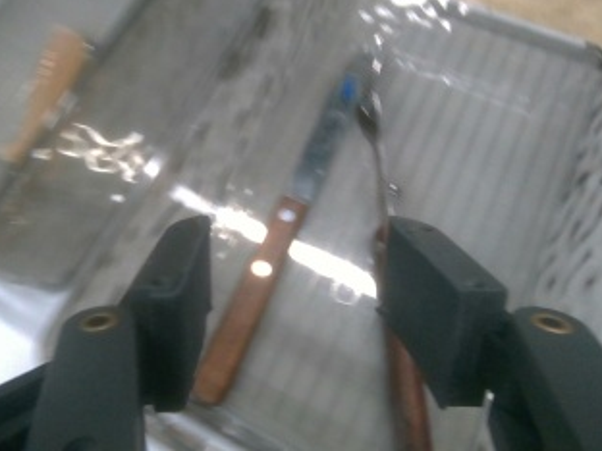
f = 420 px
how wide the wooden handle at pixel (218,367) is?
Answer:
15 millimeters
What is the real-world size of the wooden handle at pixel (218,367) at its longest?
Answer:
100 millimeters
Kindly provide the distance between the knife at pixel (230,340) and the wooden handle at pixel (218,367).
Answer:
12 millimeters
